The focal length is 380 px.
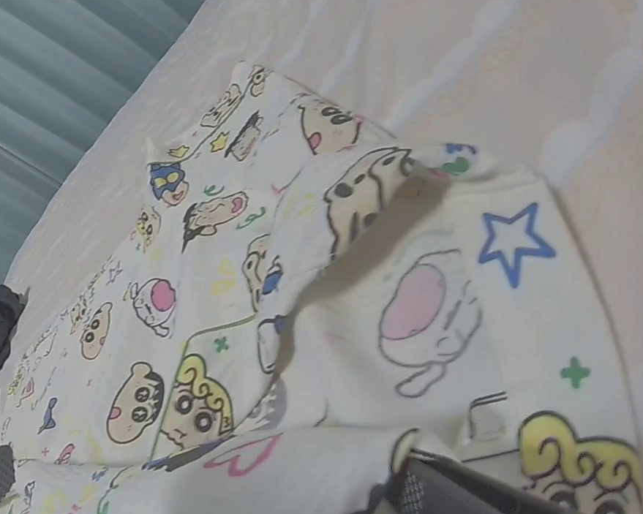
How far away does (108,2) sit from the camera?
1.11m

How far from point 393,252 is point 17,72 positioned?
5.644 feet

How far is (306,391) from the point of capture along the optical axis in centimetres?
14.2

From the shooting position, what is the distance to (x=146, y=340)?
0.23m

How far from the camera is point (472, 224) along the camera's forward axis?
134mm

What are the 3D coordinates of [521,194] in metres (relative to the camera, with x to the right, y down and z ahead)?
(0.066, -0.019, 0.125)

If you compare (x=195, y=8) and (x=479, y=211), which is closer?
(x=479, y=211)

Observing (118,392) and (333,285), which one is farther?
(118,392)

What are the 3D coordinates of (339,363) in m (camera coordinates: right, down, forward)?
(0.007, 0.037, 0.136)

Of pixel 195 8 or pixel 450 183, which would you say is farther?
pixel 195 8

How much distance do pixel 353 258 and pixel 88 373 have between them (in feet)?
0.88

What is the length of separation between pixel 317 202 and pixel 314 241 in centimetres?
1.9

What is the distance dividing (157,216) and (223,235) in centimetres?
10.1

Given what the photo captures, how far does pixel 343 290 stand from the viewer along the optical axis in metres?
0.15

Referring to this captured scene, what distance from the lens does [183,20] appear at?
4.144 ft

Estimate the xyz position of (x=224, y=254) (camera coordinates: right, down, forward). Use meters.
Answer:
(-0.058, -0.002, 0.225)

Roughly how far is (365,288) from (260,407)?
6.8 centimetres

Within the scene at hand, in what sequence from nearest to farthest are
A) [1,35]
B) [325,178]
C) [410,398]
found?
[410,398]
[325,178]
[1,35]

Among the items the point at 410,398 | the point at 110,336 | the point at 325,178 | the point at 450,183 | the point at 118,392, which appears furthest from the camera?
the point at 110,336

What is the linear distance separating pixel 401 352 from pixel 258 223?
119mm

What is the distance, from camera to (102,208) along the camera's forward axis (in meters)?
0.54

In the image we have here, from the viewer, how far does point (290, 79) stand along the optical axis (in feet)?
0.90

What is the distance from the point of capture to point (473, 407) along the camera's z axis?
0.11 m
